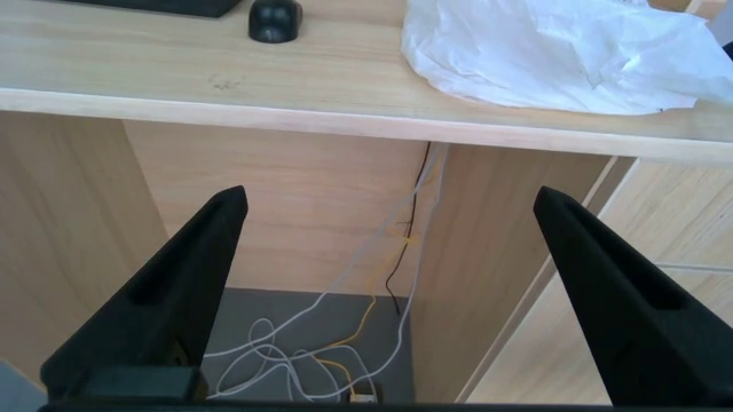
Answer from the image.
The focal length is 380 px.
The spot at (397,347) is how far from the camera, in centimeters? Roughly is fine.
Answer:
121 cm.
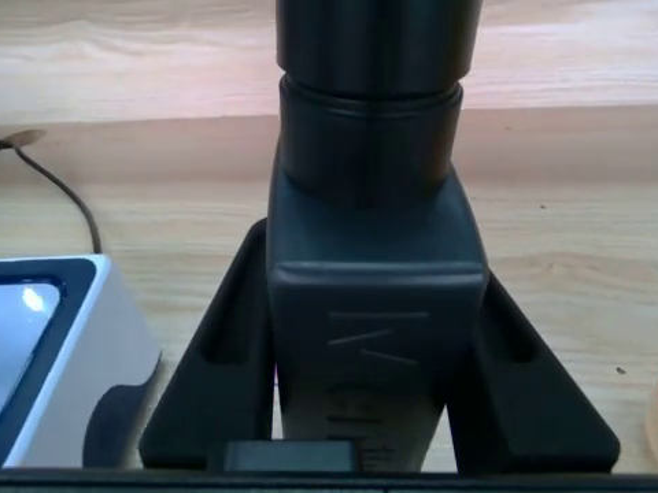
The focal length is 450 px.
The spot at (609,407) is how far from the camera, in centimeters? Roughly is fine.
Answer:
19 cm.
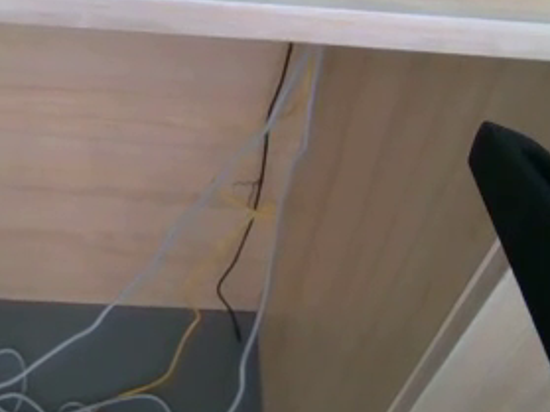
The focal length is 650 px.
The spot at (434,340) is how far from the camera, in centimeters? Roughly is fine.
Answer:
57 cm.
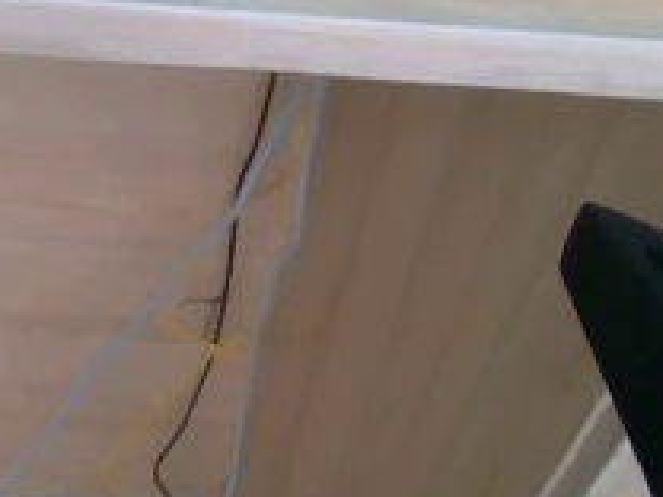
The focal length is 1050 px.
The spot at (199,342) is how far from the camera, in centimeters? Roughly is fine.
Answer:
112 cm.
